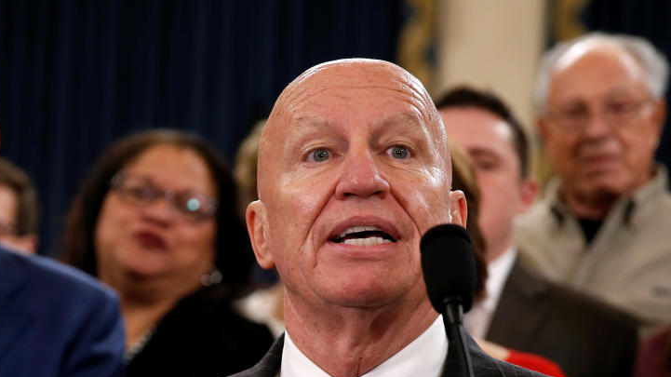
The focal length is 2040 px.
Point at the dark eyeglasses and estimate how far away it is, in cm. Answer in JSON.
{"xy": [154, 193], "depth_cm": 283.3}
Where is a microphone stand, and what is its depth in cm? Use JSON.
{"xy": [464, 363], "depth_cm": 147.5}
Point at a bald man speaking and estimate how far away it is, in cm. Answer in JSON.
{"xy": [393, 327], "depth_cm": 179.8}
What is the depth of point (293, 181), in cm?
180.0
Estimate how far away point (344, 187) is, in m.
1.758
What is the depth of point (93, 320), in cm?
232.5
